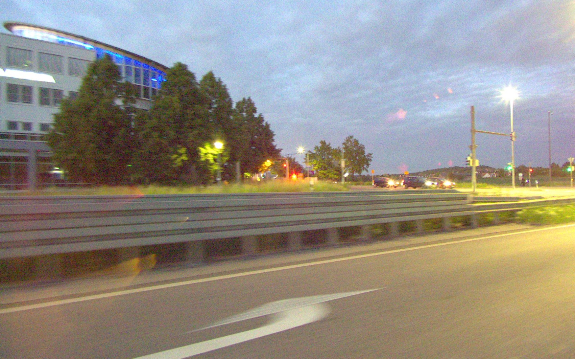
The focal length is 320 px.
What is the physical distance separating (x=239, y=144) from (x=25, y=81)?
76.7 ft

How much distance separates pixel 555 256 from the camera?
624 cm

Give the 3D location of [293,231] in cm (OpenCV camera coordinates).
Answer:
(12, 95, 615)

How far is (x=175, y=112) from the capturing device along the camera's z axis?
88.6 ft

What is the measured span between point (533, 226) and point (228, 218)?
391 inches

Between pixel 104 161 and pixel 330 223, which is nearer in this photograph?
pixel 330 223

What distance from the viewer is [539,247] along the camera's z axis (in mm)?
7014

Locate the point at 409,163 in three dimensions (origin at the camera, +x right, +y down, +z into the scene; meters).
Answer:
(24.71, -3.09, 65.13)

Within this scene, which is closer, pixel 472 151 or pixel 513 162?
pixel 472 151

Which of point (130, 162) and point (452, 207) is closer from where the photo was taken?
point (452, 207)

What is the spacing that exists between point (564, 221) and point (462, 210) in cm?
501

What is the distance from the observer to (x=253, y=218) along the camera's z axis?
19.1 ft

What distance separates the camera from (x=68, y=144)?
2674cm

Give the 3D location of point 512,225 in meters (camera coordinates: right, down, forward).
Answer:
(7.23, 1.43, 10.23)

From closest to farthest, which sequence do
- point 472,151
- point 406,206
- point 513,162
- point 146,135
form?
1. point 406,206
2. point 146,135
3. point 472,151
4. point 513,162

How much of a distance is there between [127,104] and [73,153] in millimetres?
7566

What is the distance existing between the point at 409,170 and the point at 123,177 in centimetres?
5236

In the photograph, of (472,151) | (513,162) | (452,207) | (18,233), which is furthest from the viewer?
(513,162)

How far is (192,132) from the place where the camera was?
28.0m

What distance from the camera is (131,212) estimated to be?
4.82m

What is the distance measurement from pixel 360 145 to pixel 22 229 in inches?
3022

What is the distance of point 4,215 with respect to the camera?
4.04 meters

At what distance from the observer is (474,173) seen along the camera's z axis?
30.6m
